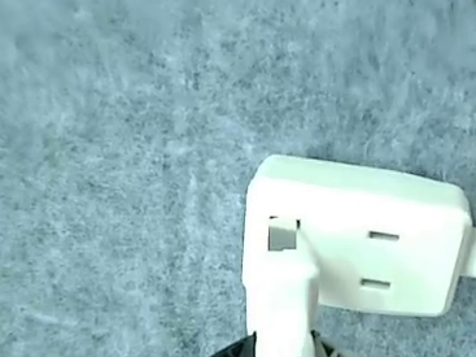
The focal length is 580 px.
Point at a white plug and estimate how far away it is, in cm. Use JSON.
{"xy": [393, 239], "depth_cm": 13.1}
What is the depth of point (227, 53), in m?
0.130
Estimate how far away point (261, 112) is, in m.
0.135
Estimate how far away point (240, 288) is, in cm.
15.6
